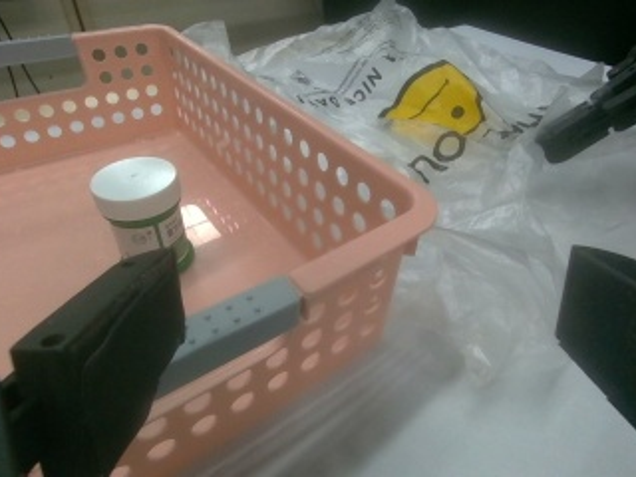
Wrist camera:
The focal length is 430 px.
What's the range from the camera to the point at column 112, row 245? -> 25.7 centimeters.
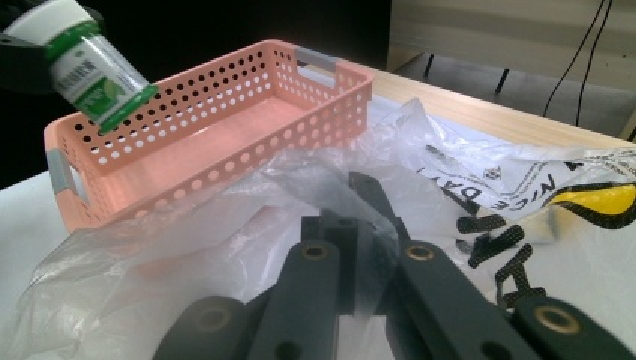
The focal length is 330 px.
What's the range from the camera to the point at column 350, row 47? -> 120.2 centimeters.
